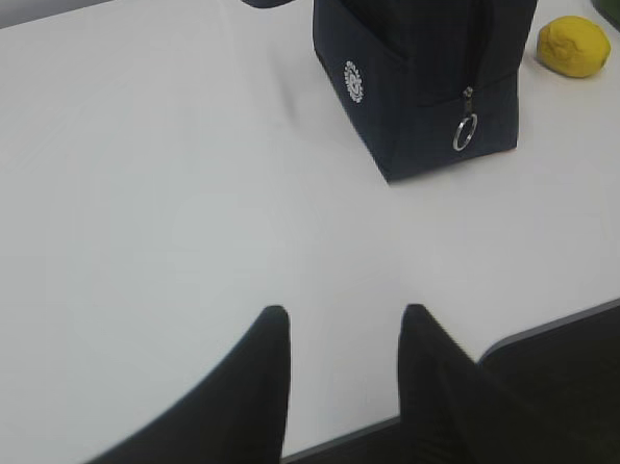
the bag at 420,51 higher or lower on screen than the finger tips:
higher
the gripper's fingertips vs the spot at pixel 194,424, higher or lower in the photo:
higher
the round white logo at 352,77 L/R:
right
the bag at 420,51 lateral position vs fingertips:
5.5cm right
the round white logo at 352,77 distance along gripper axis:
34.8cm
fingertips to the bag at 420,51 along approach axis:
26.5cm
